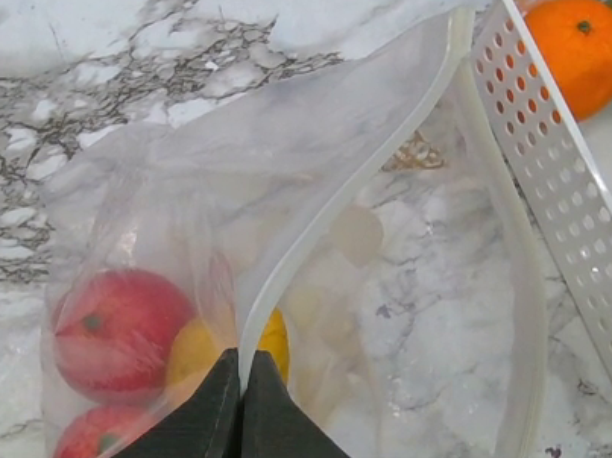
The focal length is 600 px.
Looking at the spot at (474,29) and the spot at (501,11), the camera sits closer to the spot at (501,11).
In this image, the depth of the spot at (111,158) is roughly 376 millimeters.
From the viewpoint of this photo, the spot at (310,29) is 417 millimeters away.
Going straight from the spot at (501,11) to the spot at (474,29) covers 81 millimeters.
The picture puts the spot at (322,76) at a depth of 407 millimeters.
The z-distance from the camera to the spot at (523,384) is 368 millimeters.
